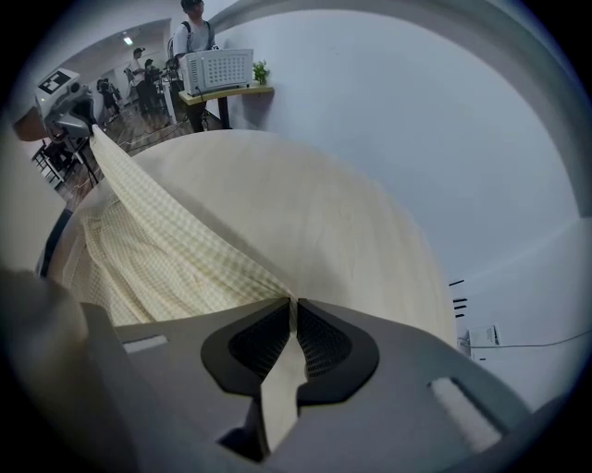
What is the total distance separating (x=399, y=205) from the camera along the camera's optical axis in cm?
31.7

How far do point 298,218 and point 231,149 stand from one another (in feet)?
0.770

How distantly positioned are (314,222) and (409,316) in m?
0.234

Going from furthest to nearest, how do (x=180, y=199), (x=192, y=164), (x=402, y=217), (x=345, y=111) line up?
(x=345, y=111), (x=402, y=217), (x=192, y=164), (x=180, y=199)

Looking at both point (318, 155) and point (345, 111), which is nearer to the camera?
point (318, 155)

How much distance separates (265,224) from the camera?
205mm

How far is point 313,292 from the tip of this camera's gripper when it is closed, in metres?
0.076

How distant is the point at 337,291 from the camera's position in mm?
178

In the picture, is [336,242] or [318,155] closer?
[336,242]

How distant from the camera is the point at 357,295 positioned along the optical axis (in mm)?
181

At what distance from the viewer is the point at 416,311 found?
0.183 meters

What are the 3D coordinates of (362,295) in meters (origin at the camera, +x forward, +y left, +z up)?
(0.182, -0.093, -0.096)

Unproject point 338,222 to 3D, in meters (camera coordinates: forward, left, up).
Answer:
(0.238, -0.070, 0.013)

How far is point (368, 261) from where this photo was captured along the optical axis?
21.2cm

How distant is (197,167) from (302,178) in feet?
0.717

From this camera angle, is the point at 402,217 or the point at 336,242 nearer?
the point at 336,242

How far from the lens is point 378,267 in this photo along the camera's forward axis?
0.692 ft

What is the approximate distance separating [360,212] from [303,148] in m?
0.224

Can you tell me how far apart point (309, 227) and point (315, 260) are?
0.054 m

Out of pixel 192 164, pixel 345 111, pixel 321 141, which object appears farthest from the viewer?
pixel 321 141

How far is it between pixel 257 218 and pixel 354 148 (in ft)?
2.377

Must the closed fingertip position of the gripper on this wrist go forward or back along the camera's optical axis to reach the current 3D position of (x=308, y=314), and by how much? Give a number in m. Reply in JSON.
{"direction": "back", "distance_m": 0.019}

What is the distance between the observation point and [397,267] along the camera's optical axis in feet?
0.719

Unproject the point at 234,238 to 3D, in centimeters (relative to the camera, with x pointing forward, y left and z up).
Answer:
(18.3, 8.8, -1.3)

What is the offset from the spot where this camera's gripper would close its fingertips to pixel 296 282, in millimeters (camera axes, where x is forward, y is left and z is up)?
(67, -5, -15)

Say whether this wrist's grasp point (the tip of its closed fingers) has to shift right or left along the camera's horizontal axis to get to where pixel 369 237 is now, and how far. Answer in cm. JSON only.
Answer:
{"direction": "right", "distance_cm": 13.7}

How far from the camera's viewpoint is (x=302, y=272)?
0.594 ft
